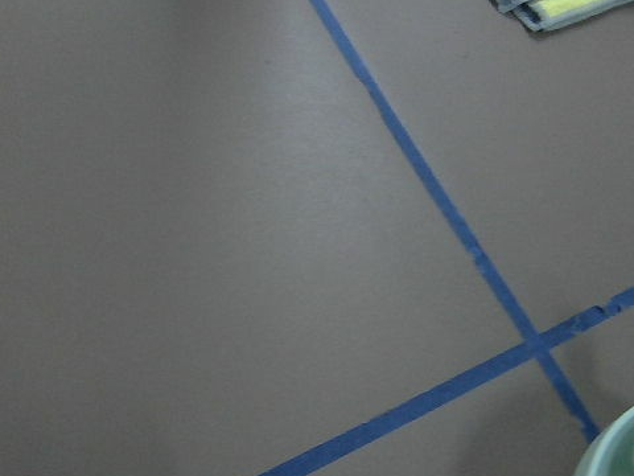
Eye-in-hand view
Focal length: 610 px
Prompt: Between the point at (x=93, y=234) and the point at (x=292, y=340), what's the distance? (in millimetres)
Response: 125 millimetres.

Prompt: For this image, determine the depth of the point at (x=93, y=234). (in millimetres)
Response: 345 millimetres.

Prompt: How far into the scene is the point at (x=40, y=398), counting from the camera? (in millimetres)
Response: 307 millimetres.

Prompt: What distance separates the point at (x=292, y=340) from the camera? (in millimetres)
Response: 328 millimetres.

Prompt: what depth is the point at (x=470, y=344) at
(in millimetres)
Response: 334 millimetres.

